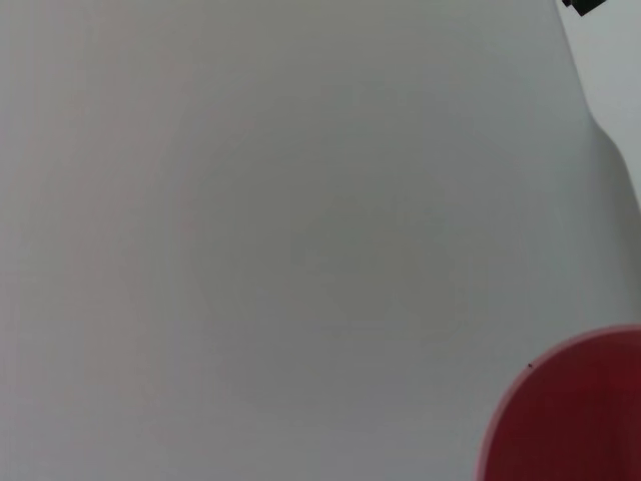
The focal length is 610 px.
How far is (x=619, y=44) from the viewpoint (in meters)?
0.420

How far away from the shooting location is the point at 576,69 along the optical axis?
49.5 centimetres

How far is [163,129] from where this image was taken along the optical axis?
0.488 m

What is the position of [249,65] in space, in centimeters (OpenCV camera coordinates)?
(-5.2, -14.6, 50.2)

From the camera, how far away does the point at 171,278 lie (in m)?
0.469

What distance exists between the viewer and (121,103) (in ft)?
1.603

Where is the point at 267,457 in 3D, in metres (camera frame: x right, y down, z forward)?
(-0.033, 0.152, 0.436)

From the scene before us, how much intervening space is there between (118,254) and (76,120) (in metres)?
0.111

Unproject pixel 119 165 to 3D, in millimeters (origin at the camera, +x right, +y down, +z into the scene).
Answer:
(-152, -61, 480)

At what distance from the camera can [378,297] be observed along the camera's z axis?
46.1cm

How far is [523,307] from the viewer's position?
0.454 meters

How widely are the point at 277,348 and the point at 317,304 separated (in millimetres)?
45

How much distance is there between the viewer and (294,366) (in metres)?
0.452

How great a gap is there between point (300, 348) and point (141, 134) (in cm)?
21.0

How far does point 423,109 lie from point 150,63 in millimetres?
224

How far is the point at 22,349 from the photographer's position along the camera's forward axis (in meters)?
0.455

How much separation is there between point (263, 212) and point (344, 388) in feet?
0.484

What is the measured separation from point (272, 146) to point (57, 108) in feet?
0.560
